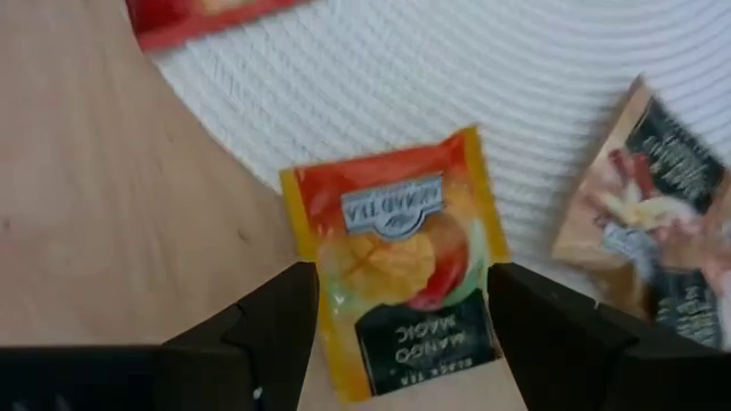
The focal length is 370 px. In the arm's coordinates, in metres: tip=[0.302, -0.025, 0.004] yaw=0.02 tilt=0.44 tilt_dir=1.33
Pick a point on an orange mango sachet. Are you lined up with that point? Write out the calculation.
Orange mango sachet: pixel (398, 257)
Spot straight below the gripper: (398, 269)
Error right in the image ≈ 0.000 m
Error up in the image ≈ 0.004 m
Image right, in the arm's axes = (cos(yaw), sin(yaw)) = (cos(0.02), sin(0.02)) = (1.000, 0.020)
Image up, in the arm's axes = (-sin(yaw), cos(yaw)) = (-0.020, 1.000)
Move = error right × image right + error up × image up = 0.000 × (1.000, 0.020) + 0.004 × (-0.020, 1.000) = (0.000, 0.004) m
Goal = tip + move = (0.302, -0.025) + (0.000, 0.004) = (0.302, -0.021) m
Length of the move = √(0.000² + 0.004²) = 0.004 m
Lined up (within 0.02 m)? 0.004 < 0.02, so yes
